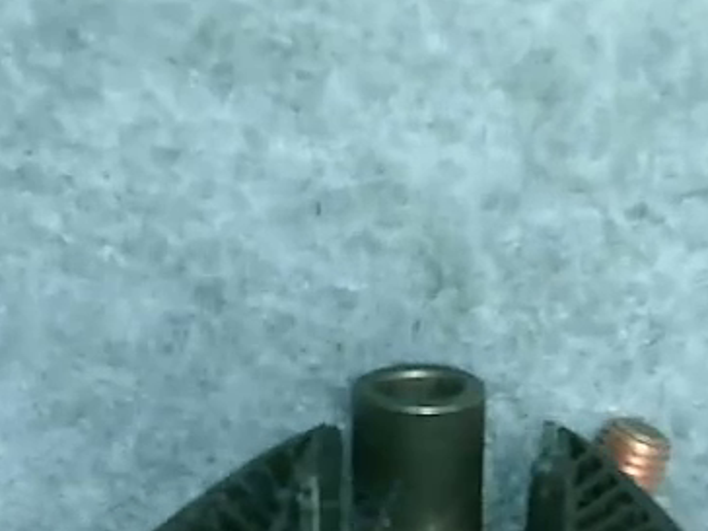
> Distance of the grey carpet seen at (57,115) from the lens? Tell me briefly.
The depth of the grey carpet seen at (57,115) is 123 millimetres.
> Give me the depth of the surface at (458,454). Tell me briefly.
Measured from the camera, the surface at (458,454) is 108 millimetres away.
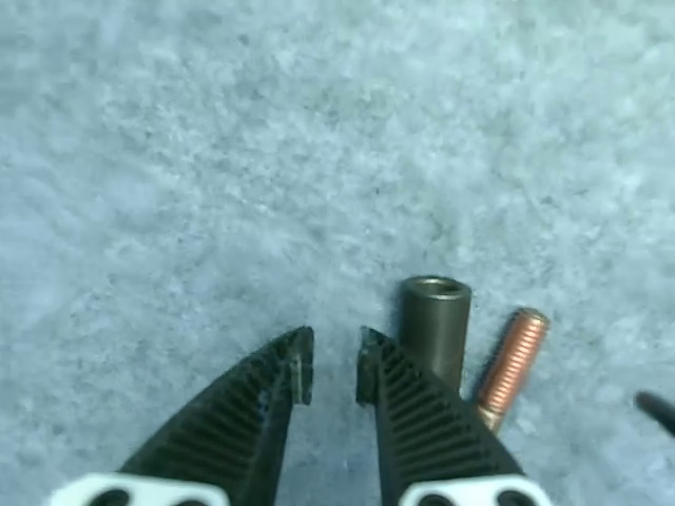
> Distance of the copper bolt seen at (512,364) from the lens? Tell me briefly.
The depth of the copper bolt seen at (512,364) is 126 millimetres.
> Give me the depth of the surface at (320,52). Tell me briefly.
Measured from the camera, the surface at (320,52) is 116 millimetres away.
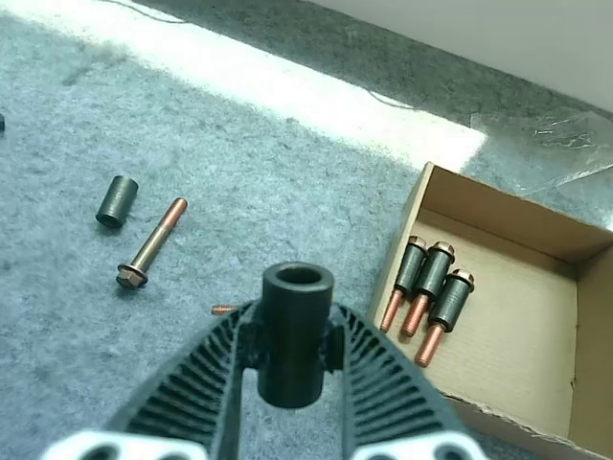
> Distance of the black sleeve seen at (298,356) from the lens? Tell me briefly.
The depth of the black sleeve seen at (298,356) is 115 millimetres.
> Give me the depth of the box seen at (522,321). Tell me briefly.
Measured from the camera, the box seen at (522,321) is 313 millimetres away.
